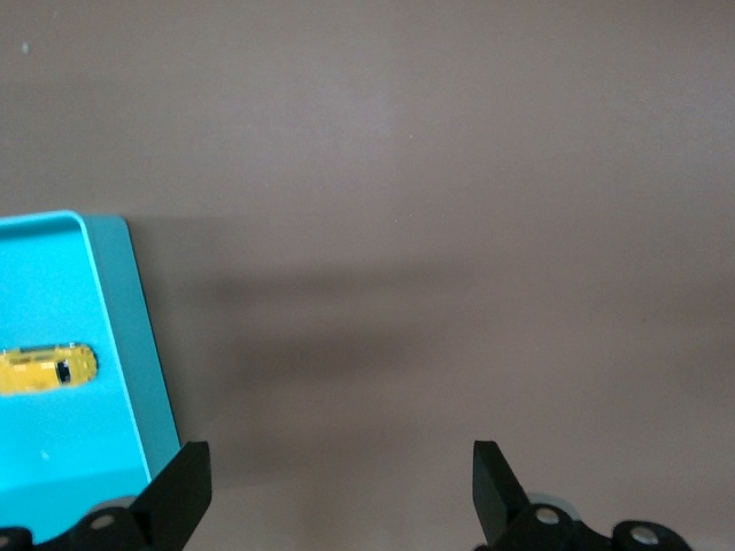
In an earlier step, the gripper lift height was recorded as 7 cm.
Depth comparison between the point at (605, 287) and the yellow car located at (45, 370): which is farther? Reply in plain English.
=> The point at (605, 287), I'd say.
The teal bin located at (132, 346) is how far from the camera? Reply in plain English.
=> The teal bin located at (132, 346) sits about 0.437 m away.
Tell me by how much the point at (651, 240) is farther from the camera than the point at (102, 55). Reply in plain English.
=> 0.096 m farther.
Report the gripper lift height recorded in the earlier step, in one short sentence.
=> The recorded gripper lift height was 7 cm.
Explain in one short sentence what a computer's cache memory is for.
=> Cache memory keeps frequently used data close to the processor so it can be reached quickly.
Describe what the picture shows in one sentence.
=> A yellow toy car sits in a bright blue bin on a plain grey-brown surface, with two black gripper fingers at the bottom of the view.
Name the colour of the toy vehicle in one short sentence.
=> The toy vehicle is yellow.
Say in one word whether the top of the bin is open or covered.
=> Open
